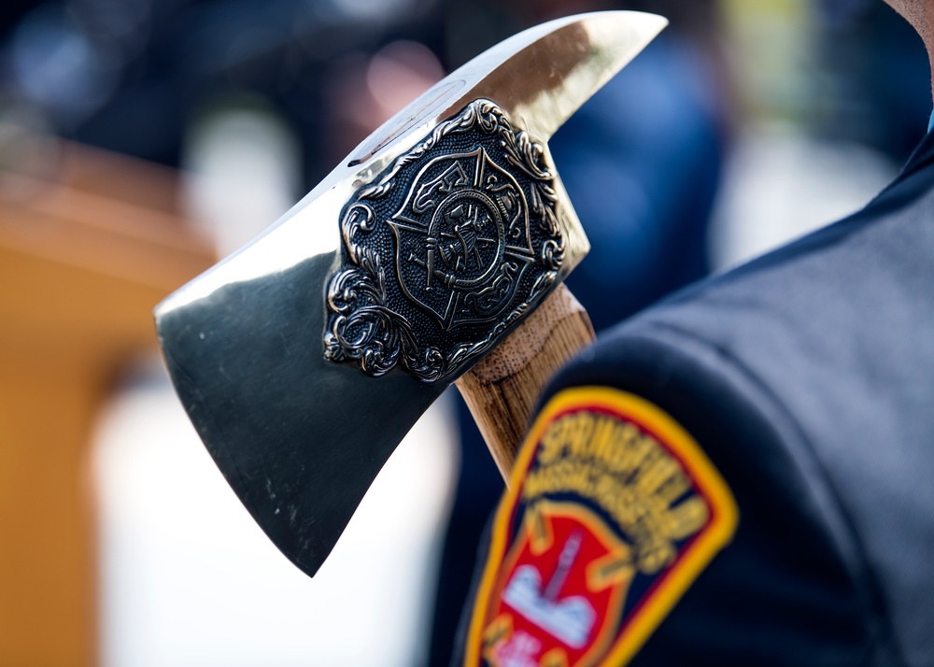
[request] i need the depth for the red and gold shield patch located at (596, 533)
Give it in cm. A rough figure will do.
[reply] 50 centimeters
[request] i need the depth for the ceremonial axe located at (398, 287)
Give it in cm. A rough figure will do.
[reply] 61 centimeters
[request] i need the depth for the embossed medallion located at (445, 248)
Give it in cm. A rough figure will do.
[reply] 62 centimeters
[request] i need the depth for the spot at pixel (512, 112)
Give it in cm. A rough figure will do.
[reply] 64 centimeters
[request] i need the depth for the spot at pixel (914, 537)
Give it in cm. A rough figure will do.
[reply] 48 centimeters
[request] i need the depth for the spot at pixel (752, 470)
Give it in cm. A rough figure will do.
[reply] 47 centimeters
